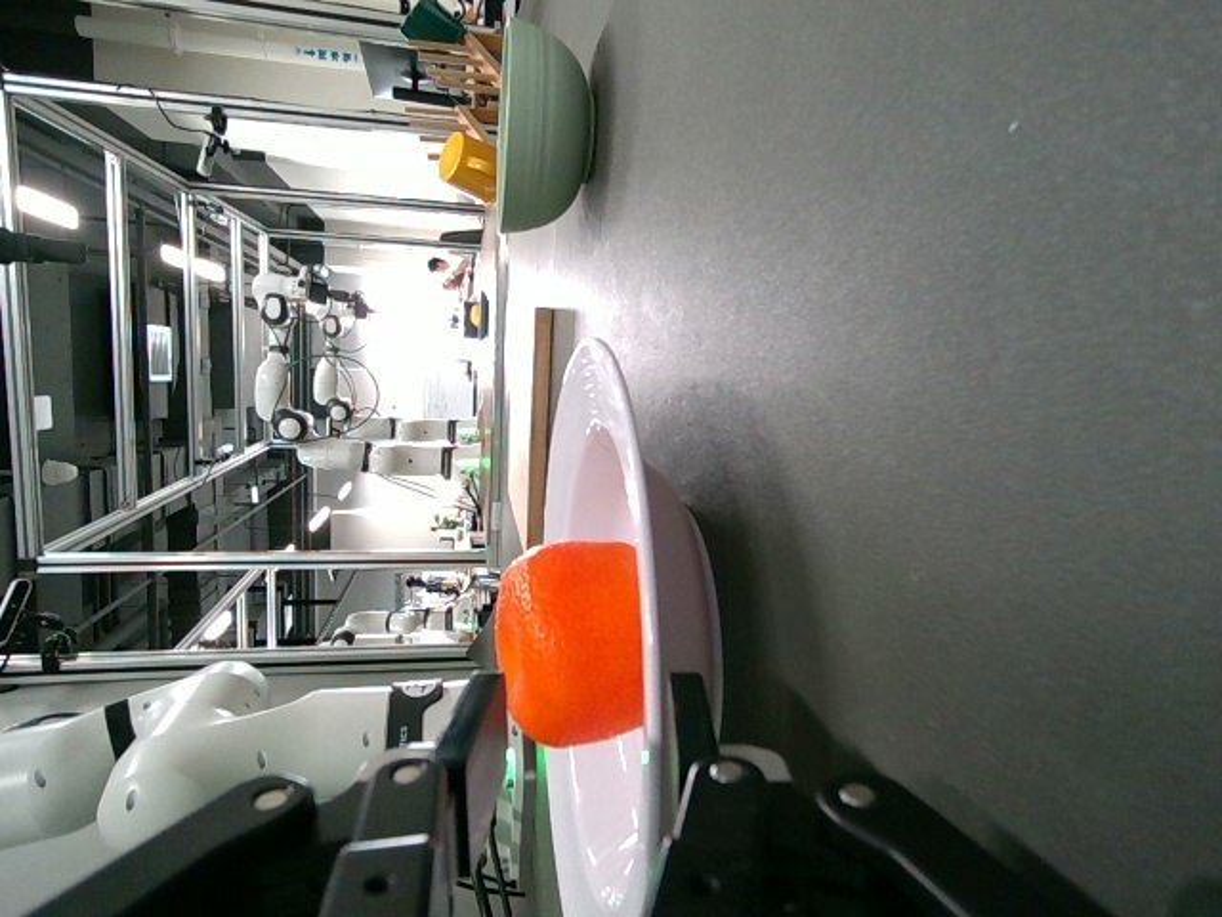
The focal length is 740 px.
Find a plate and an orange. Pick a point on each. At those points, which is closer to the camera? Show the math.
Plate: at (613, 791), depth: about 28.3 cm
Orange: at (569, 593), depth: about 21.0 cm
Comparison: 21.0 < 28.3
Closer to the camera: orange
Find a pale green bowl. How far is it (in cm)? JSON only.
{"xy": [545, 132], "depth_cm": 43.6}
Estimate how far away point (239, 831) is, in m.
0.103
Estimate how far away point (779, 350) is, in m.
0.184
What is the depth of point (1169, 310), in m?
0.082
